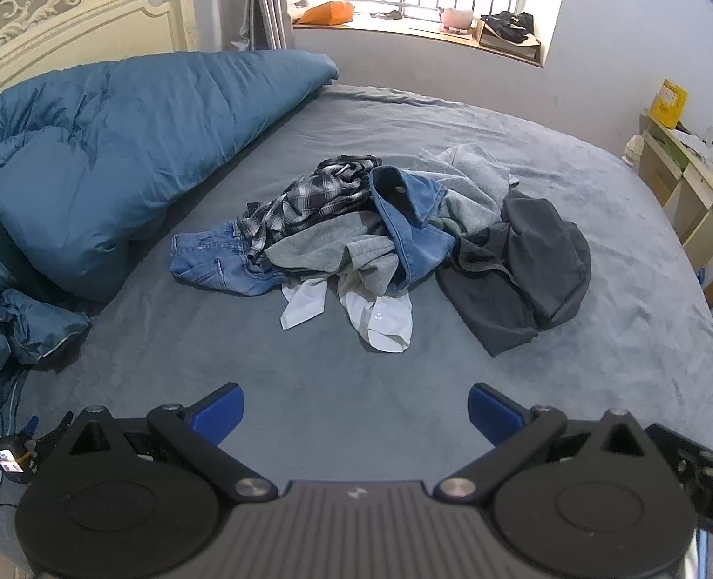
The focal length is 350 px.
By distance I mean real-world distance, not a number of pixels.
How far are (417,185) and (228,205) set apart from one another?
42.7 centimetres

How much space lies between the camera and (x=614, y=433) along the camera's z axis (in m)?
0.075

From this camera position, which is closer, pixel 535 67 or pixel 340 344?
pixel 340 344

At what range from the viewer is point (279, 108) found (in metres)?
0.931

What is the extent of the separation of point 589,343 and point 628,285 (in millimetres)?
272

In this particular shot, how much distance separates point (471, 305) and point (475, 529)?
60.1cm

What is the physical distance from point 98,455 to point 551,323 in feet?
2.171

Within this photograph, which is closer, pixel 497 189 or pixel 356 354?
pixel 356 354

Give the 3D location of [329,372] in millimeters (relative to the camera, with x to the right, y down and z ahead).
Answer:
(-44, 134, 554)

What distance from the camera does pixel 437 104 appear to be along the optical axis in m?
1.207

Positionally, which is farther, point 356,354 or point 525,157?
point 525,157

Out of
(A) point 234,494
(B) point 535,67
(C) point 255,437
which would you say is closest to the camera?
(A) point 234,494

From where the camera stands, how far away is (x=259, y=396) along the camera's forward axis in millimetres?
523

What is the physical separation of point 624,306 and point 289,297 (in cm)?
75.7

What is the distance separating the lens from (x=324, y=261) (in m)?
0.605

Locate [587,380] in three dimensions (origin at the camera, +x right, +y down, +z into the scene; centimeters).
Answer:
(44.0, 16.8, 54.2)

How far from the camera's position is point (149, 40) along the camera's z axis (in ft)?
3.166

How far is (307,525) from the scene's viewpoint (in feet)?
0.167

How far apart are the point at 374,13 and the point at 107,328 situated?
237.2cm

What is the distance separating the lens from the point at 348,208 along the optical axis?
0.632 metres

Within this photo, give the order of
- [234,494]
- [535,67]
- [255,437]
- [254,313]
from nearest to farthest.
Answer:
1. [234,494]
2. [255,437]
3. [254,313]
4. [535,67]

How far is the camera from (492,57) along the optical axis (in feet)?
5.364

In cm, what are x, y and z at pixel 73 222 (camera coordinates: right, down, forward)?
(-50.8, -12.7, 46.9)
